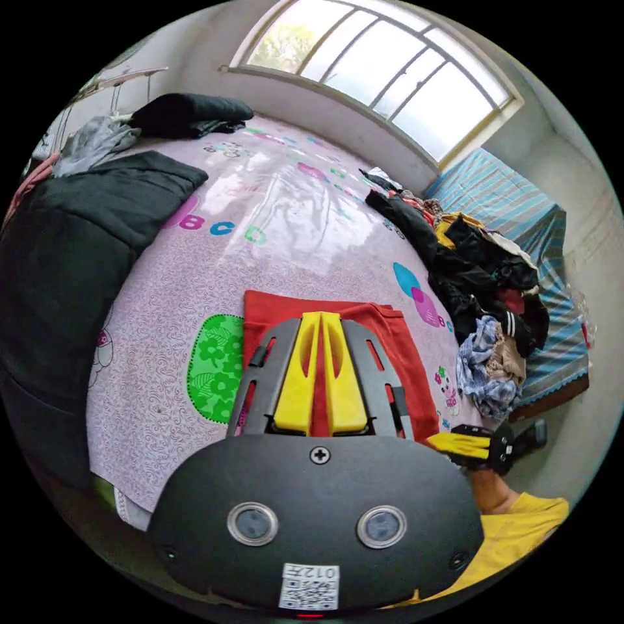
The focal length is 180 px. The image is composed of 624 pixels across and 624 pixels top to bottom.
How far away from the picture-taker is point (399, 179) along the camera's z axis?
1.797 metres

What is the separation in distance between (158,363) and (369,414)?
243 mm

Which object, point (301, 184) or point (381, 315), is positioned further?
point (301, 184)

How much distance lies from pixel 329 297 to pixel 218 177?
48.6 centimetres

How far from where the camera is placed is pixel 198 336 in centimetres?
21.6

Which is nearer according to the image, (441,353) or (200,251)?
(200,251)

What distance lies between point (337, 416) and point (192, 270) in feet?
1.009

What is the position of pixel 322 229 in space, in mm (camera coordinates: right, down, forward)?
(28, -251, 487)

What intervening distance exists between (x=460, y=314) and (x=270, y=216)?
0.839 meters

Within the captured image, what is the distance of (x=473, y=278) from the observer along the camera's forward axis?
27.72 inches

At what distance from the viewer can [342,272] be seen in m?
0.438

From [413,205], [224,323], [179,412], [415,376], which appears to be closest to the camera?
[179,412]

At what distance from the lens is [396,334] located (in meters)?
0.375

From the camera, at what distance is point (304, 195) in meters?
0.541

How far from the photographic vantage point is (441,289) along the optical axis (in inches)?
28.65

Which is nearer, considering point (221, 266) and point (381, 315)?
point (221, 266)

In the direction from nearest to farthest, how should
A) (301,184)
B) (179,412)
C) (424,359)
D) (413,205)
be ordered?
(179,412) → (424,359) → (301,184) → (413,205)

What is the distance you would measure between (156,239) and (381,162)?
8.289 feet

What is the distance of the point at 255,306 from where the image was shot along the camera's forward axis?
0.270 m

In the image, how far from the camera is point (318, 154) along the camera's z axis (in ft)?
3.072

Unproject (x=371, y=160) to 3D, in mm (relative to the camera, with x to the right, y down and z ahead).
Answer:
(714, -1909, 1670)

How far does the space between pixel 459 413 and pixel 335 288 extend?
573 mm

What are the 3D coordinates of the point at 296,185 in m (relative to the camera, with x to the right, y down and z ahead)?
(-0.058, -0.472, 0.553)
